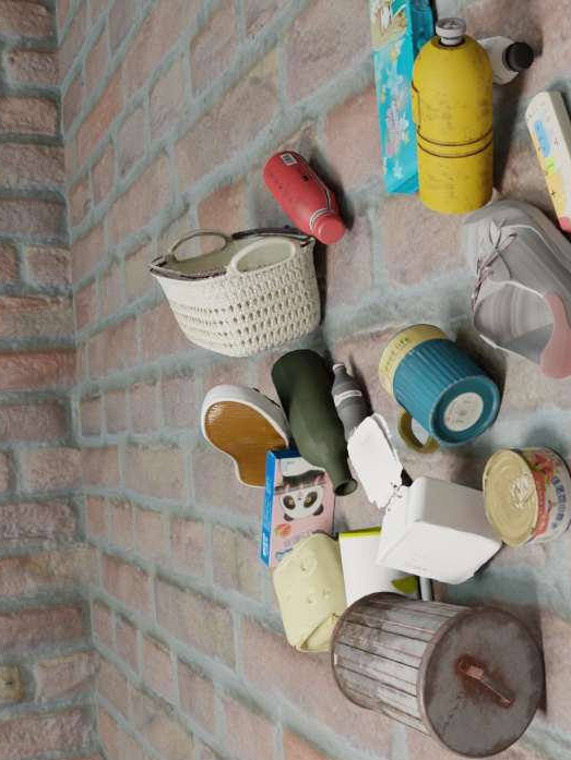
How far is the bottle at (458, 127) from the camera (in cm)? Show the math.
Endpoints: (452, 17), (452, 214)
Physical size ≈ 17.5 cm
Size in the image = 214 - 17 = 197 px
Focal length ≈ 1000 px
Depth = focal length · physical size / size in the image = 1000 · 17.5 / 197 = 88.8 cm
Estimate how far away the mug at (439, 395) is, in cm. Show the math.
Endpoints: (431, 325), (431, 450)
Physical size ≈ 12.3 cm
Size in the image = 450 - 325 = 125 px
Depth = focal length · physical size / size in the image = 1000 · 12.3 / 125 = 98.4 cm
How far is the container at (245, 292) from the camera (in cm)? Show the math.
Endpoints: (149, 271), (316, 271)
Physical size ≈ 22.1 cm
Size in the image = 316 - 149 = 167 px
Depth = focal length · physical size / size in the image = 1000 · 22.1 / 167 = 132.3 cm
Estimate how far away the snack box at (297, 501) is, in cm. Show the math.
Endpoints: (282, 450), (273, 568)
Physical size ≈ 15.4 cm
Size in the image = √((282 - 273)² + (568 - 450)²) = 118 px
Depth = focal length · physical size / size in the image = 1000 · 15.4 / 118 = 130.5 cm
